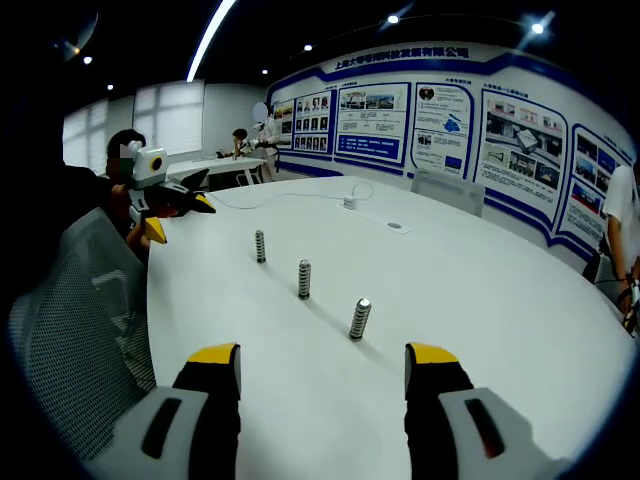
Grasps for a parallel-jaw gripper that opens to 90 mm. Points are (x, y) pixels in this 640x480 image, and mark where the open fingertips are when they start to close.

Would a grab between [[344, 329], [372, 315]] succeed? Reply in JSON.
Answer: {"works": true}

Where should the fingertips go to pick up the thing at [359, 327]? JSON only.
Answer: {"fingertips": [[347, 328], [370, 316]]}

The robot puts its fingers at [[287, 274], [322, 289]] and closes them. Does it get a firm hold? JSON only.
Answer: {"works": true}

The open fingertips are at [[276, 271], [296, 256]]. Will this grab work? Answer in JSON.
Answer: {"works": false, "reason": "misses"}

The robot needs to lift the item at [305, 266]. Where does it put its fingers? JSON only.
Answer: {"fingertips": [[283, 278], [326, 284]]}

